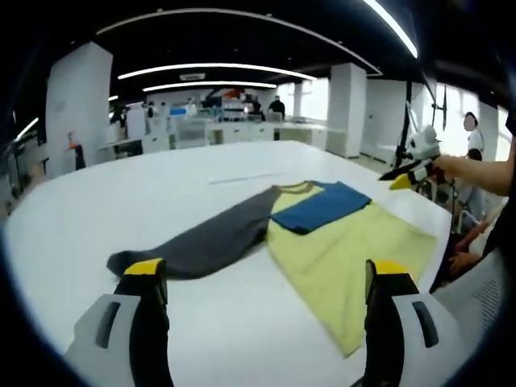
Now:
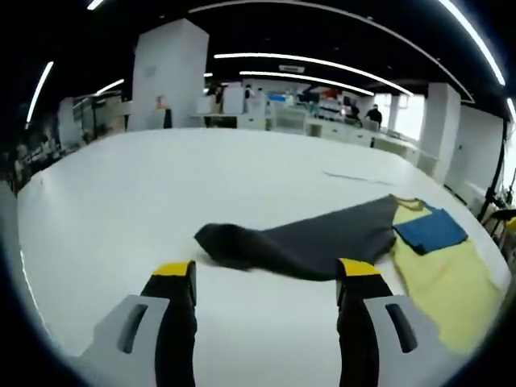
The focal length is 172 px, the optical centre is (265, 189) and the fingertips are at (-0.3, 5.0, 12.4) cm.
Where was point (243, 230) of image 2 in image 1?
[134, 254]
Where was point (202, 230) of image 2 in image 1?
[110, 260]
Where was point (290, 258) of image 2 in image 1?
[173, 269]
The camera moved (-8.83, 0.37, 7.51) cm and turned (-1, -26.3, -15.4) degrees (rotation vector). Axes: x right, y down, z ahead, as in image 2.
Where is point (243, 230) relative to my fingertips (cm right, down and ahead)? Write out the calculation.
Match in image 1: (134, 254)
Lens distortion: too large to triangulate
Depth by eye ≈ 19.2 cm
Right of the camera ≈ -2.5 cm
Down from the camera ≈ 4.8 cm
Offset = (right, down, depth) - fingertips = (-2.5, 4.8, 19.2) - (-0.3, 5.0, 12.4) = (-2.2, -0.2, 6.8) cm
Between the fingers? no
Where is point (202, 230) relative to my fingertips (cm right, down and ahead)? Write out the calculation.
Match in image 1: (110, 260)
Lens distortion: too large to triangulate
Depth by eye ≈ 19.0 cm
Right of the camera ≈ -7.4 cm
Down from the camera ≈ 4.9 cm
Offset = (right, down, depth) - fingertips = (-7.4, 4.9, 19.0) - (-0.3, 5.0, 12.4) = (-7.1, -0.1, 6.6) cm
Between the fingers? no
